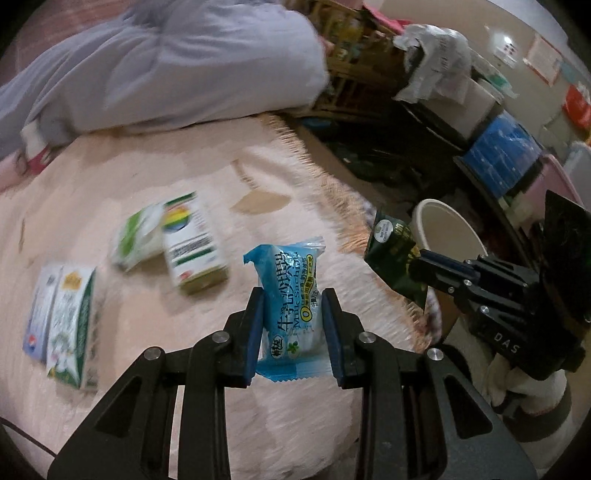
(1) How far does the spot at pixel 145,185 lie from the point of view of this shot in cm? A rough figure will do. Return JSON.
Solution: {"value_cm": 26}
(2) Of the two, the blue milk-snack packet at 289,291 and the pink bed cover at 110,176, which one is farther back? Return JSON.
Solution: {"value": "pink bed cover"}
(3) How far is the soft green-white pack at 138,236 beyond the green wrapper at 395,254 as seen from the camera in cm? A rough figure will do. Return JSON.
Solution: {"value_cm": 3}
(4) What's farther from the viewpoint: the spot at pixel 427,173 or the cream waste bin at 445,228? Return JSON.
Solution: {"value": "spot at pixel 427,173"}
